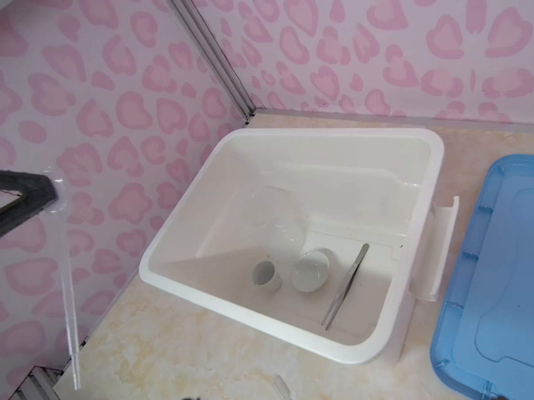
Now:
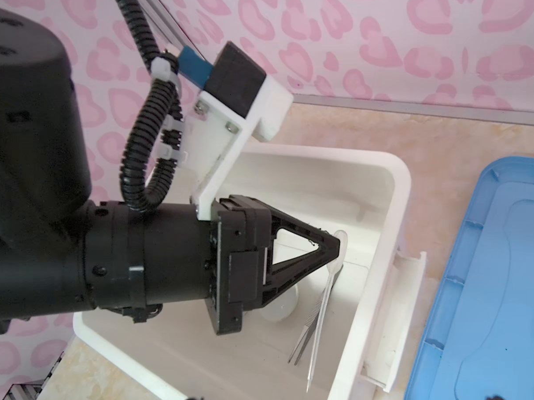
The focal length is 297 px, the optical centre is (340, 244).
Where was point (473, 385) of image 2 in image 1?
[491, 336]
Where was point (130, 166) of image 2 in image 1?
moved
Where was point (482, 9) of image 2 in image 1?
[488, 38]
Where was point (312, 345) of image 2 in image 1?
[343, 311]
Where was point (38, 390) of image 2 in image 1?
[59, 373]
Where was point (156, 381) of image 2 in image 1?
[227, 305]
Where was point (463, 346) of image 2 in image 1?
[481, 305]
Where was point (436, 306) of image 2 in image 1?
[455, 273]
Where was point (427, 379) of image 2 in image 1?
[450, 334]
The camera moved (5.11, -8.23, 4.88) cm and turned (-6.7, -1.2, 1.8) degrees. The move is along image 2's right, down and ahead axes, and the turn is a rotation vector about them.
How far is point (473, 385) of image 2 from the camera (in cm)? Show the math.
Match in image 1: (491, 336)
Lens distortion: small, but non-square pixels can throw off triangulation
Estimated depth ≈ 30.8 cm
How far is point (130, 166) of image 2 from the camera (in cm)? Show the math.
Match in image 1: it moved, so can't triangulate
Estimated depth ≈ 13.6 cm
